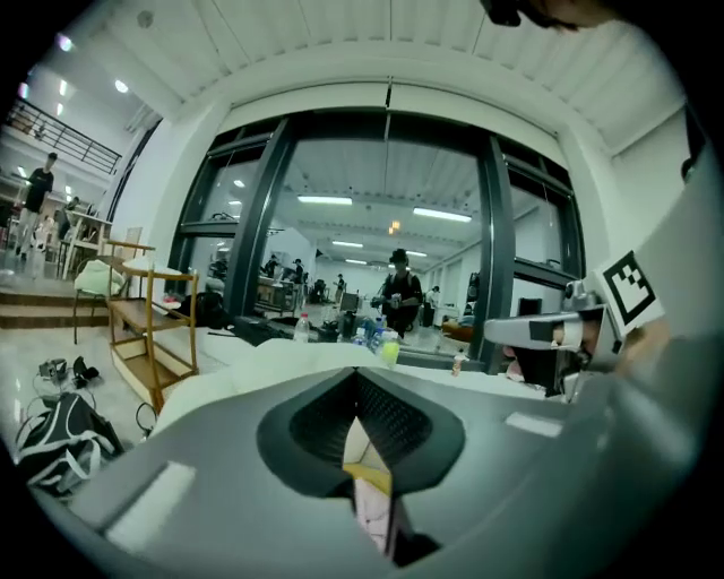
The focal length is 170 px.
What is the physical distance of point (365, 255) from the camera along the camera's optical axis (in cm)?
454.9

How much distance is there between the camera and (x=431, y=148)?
1.90 m

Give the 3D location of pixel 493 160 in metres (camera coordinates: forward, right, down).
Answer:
(0.853, 0.941, -0.905)

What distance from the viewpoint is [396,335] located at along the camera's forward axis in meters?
0.65

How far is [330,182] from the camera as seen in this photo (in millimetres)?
3119

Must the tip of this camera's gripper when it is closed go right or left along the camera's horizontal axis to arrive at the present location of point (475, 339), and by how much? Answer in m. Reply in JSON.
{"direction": "right", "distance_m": 0.751}

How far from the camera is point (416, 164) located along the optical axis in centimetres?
228.2

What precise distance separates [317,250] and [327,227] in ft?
2.30

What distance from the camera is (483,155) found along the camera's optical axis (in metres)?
0.97

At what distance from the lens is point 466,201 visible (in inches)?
113.80

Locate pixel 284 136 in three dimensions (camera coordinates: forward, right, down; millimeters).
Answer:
(1049, -620, -1236)

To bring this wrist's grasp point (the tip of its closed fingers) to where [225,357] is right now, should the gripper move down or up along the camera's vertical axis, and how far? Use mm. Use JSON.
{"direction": "down", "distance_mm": 235}

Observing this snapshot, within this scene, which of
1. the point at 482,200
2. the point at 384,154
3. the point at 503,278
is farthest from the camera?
the point at 384,154

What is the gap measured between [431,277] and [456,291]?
847 mm

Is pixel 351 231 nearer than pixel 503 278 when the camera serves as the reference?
No

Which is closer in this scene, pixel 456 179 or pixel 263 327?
pixel 263 327

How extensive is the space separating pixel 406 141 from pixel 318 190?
2.79 metres

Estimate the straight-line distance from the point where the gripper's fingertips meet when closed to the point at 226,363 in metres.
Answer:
0.71

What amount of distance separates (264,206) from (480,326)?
1701mm

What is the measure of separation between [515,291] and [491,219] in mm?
2851

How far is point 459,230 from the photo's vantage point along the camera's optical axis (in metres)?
4.07

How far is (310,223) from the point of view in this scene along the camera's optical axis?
4.67 metres

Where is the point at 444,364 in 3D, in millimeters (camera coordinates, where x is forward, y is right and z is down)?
(871, 476, 442)

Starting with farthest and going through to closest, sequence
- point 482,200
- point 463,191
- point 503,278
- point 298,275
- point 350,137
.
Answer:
point 298,275 → point 463,191 → point 350,137 → point 482,200 → point 503,278

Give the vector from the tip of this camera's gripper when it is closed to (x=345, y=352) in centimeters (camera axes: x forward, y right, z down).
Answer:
(39.8, -5.5, 14.8)

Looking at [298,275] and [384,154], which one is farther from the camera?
[298,275]

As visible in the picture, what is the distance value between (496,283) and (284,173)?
173.4cm
